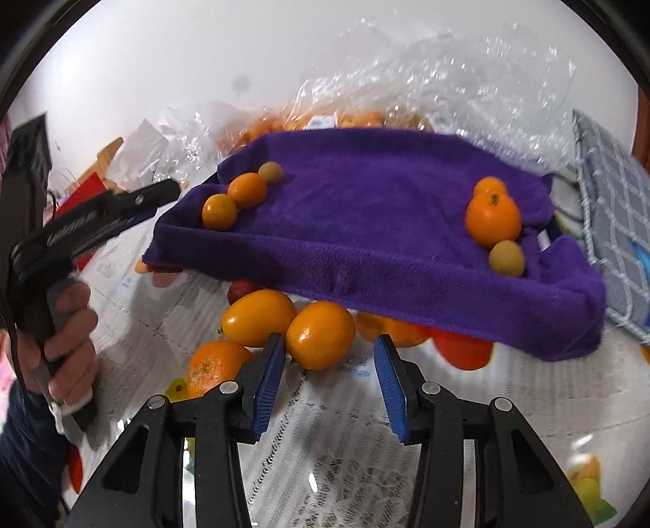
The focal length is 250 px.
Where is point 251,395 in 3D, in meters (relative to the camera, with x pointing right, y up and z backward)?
(-0.026, -0.040, -0.073)

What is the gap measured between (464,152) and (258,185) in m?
0.21

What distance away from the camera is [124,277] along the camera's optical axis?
21.2 centimetres

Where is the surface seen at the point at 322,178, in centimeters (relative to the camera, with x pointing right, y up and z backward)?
(-0.8, 10.3, -24.7)

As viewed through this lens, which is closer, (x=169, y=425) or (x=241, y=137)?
(x=169, y=425)

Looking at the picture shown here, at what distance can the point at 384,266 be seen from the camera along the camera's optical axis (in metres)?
0.12

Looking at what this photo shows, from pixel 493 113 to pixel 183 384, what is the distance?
1.284 ft

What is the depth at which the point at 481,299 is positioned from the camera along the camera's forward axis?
0.346 feet

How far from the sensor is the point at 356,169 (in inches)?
9.84

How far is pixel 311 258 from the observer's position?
132 millimetres

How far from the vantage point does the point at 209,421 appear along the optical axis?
5.8 cm

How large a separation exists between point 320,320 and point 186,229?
0.451ft

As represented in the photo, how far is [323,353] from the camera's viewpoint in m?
0.11

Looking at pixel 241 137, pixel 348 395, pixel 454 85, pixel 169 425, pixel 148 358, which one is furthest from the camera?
pixel 241 137

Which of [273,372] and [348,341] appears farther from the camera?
[348,341]

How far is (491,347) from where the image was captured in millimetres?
114

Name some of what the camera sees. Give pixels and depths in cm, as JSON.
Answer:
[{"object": "similar oval fruit", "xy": [258, 312], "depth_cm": 12.2}, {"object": "oval orange fruit", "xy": [321, 335], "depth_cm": 11.2}, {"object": "round orange", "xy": [217, 366], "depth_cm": 10.2}]

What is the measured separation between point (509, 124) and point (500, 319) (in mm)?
243
